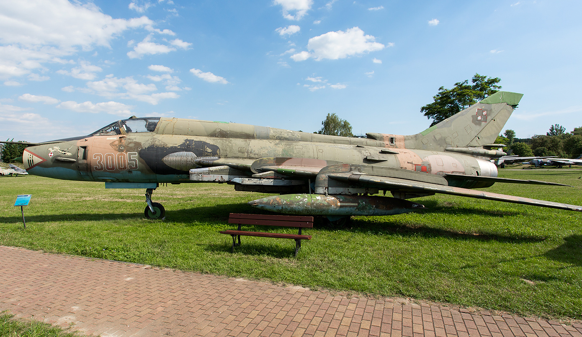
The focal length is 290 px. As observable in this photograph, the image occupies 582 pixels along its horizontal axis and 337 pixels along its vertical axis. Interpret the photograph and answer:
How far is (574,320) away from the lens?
380 centimetres

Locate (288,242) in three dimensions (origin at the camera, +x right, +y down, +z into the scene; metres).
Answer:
(-0.09, 1.78, 7.04)

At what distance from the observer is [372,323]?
365 cm

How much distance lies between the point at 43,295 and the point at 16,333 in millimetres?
1239

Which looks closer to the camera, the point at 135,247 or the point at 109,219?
the point at 135,247

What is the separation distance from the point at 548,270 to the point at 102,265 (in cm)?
816

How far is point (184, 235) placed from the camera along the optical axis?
757cm

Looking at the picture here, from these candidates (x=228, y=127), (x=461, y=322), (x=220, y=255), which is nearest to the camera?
(x=461, y=322)

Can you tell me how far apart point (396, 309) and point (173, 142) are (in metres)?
8.17

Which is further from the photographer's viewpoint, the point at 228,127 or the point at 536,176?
the point at 536,176

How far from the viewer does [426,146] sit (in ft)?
39.6

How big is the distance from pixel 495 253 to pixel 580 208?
2.33 metres

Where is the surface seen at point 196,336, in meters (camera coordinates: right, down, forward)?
(-1.08, 1.90, 3.27)

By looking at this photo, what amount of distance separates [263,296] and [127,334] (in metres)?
1.82

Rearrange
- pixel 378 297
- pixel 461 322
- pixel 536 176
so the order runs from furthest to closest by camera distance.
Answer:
1. pixel 536 176
2. pixel 378 297
3. pixel 461 322

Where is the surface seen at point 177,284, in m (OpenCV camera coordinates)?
(-1.85, 1.89, 4.67)

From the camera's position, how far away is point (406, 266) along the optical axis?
555cm

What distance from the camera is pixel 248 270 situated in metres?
5.24

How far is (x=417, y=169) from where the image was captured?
10.8 m

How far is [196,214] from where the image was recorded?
10.7 meters

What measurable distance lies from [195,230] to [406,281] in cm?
564

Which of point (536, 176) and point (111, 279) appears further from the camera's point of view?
point (536, 176)

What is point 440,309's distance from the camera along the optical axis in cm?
403
